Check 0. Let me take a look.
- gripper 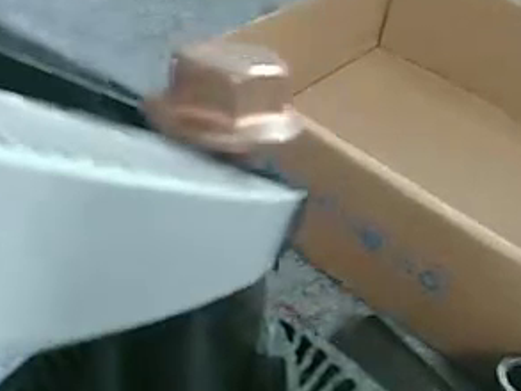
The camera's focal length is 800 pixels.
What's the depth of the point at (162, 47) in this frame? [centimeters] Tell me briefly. It's roughly 37.8 centimetres from the lens.
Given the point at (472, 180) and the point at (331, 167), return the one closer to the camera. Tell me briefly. The point at (331, 167) is nearer.
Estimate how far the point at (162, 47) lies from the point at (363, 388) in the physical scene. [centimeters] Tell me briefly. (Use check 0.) Somewhere around 29.7 centimetres.
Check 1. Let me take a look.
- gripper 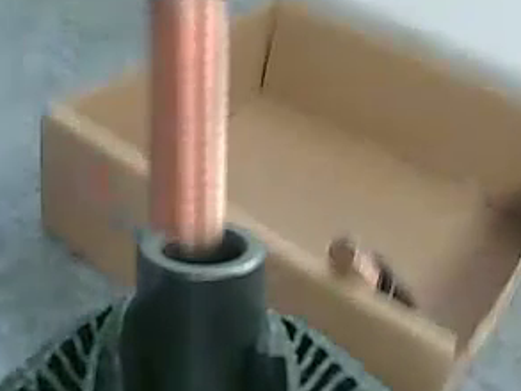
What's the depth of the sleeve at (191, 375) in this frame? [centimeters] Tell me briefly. 11.1 centimetres or so.
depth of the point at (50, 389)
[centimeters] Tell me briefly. It's 10.1 centimetres away.
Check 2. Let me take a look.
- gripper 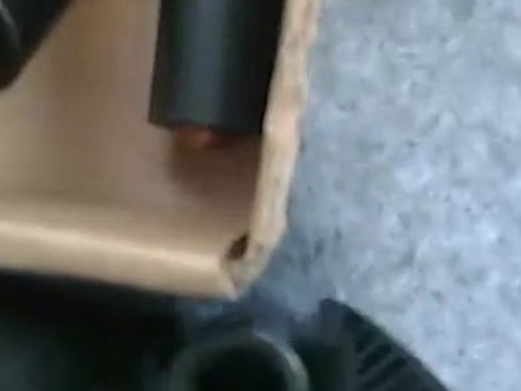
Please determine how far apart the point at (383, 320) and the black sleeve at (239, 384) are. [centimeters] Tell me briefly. 3.4 centimetres
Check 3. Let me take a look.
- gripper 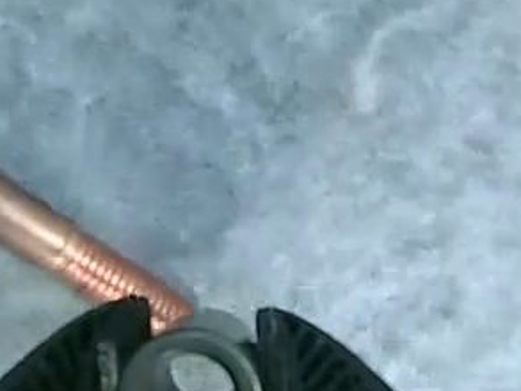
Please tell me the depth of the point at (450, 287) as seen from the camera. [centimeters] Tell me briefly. It's roughly 14.0 centimetres from the lens.
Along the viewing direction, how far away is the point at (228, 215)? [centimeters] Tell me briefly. Maybe 13.5 centimetres.
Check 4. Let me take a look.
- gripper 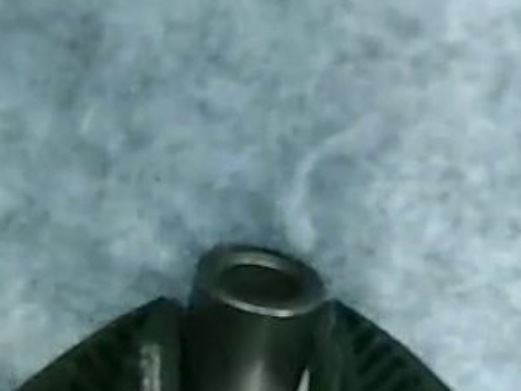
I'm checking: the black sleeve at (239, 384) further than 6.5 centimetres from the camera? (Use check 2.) Yes
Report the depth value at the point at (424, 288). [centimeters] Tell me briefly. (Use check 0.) The point at (424, 288) sits about 24.9 centimetres away.
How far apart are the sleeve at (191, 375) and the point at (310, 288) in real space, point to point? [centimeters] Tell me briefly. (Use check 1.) roughly 11.7 centimetres
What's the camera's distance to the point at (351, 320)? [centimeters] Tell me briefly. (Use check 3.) Close to 14.5 centimetres.
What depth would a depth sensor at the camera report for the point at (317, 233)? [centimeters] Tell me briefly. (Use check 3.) The camera is 13.6 centimetres from the point at (317, 233).
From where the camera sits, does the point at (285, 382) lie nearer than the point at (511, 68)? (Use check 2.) Yes
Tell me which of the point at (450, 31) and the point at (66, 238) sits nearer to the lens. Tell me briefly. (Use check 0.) The point at (66, 238), I think.
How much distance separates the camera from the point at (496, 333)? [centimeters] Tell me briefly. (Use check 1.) It's roughly 29.1 centimetres from the lens.
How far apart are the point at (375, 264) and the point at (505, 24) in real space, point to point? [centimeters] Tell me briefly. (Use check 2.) Around 4.3 centimetres.
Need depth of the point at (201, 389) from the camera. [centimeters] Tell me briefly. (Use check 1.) Close to 11.2 centimetres.
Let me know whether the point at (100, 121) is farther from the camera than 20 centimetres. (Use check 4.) No
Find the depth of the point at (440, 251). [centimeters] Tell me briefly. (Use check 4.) Estimated at 11.6 centimetres.
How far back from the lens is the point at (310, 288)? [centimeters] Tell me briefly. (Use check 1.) Its depth is about 22.6 centimetres.
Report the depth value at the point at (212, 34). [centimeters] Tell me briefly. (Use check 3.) It's roughly 11.9 centimetres from the lens.
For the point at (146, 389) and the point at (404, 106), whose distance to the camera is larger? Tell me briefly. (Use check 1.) That's the point at (404, 106).
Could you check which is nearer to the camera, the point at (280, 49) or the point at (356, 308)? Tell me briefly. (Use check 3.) The point at (280, 49) sits closer.
